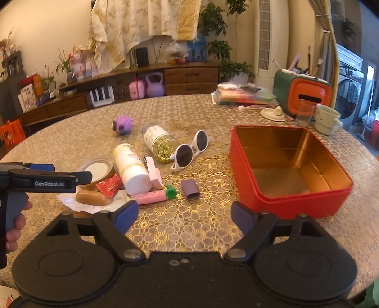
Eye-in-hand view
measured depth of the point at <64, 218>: 7 centimetres
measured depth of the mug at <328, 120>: 38 centimetres
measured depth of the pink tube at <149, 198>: 26 centimetres
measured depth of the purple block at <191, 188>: 27 centimetres
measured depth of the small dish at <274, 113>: 52 centimetres
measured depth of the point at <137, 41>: 141 centimetres
